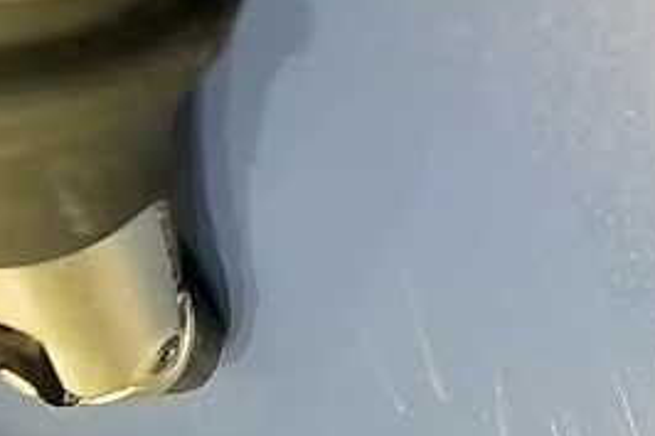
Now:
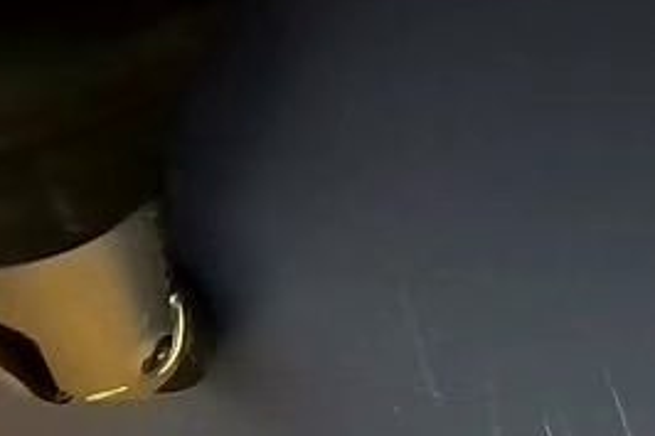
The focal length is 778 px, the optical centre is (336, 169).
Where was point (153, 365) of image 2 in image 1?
on the gripper
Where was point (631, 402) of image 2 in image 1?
moved
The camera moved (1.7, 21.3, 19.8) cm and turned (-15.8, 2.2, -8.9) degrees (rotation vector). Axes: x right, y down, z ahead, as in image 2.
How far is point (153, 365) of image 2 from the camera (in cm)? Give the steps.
Same point in image 1: it moves with the camera, so can't triangulate
Estimated depth ~ 10.0 cm
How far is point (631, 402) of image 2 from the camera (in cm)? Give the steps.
Same point in image 1: it moved, so can't triangulate
Estimated depth ~ 7.8 cm
